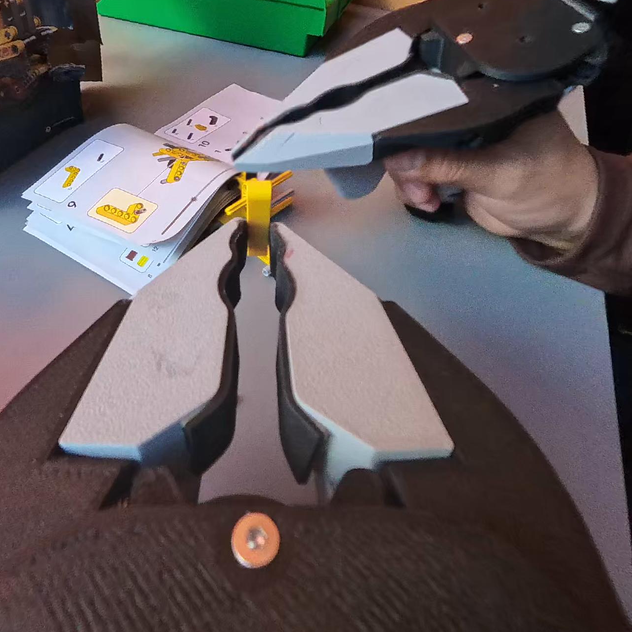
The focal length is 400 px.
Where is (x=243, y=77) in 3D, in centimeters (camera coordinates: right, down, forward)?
(-7.3, -23.6, 36.0)

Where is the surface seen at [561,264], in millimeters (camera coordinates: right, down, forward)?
(141, -33, 256)

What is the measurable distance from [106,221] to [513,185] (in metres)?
0.210

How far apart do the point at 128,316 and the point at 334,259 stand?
0.559 ft

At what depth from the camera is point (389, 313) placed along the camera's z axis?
0.314 feet

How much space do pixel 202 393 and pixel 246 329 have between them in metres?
0.135

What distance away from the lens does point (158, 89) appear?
32.7cm

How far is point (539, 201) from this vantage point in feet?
0.725

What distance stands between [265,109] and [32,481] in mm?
340

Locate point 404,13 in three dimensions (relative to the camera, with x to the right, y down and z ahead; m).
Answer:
(0.043, -0.151, 0.188)

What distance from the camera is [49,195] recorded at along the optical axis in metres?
0.200

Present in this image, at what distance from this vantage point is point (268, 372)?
0.196 meters

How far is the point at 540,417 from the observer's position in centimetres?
20.9

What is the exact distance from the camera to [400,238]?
0.264m

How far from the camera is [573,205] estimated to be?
22.6 cm

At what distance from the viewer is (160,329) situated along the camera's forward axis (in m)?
0.084
